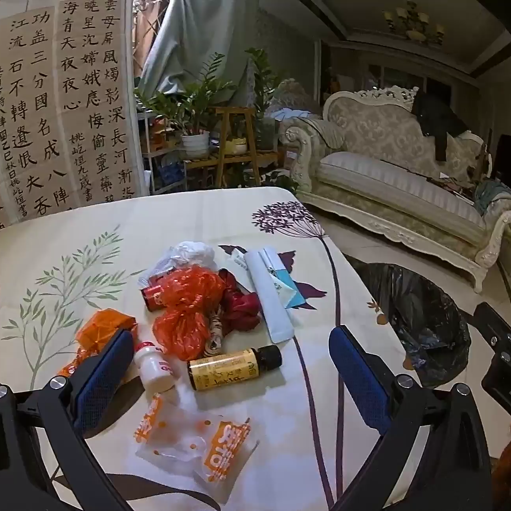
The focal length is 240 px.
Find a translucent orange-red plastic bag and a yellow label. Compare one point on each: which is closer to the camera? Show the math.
Translucent orange-red plastic bag: at (191, 291), depth: about 19.5 cm
Yellow label: at (212, 371), depth: about 16.1 cm
Depths: 16.1 < 19.5
Closer to the camera: yellow label
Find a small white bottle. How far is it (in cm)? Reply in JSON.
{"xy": [156, 371], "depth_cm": 15.8}
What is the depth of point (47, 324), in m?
0.210
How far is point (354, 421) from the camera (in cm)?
13.7
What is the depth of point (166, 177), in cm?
141.9
